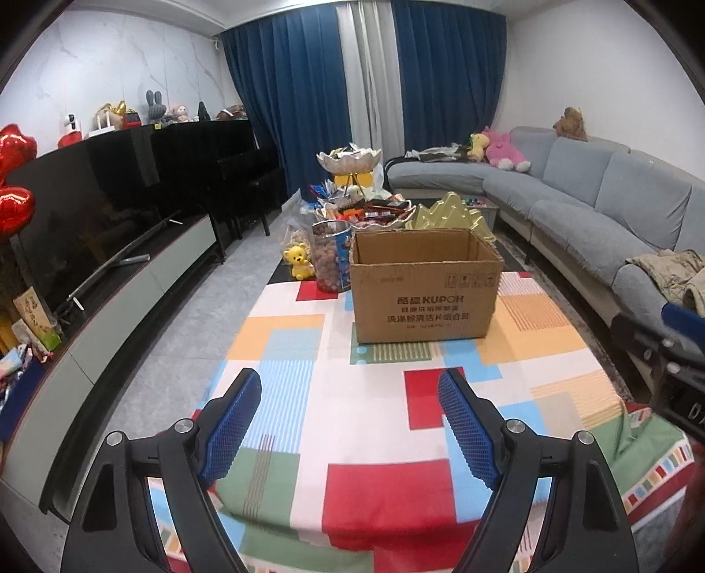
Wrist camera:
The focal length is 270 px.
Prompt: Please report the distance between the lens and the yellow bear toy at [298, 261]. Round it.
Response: 26 inches

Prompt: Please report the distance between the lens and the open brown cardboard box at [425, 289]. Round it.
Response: 15 inches

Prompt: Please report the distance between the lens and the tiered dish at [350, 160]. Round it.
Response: 27 inches

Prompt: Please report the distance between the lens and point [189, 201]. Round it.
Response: 64 inches

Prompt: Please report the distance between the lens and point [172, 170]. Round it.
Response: 57 inches

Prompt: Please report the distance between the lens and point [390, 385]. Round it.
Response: 15 inches

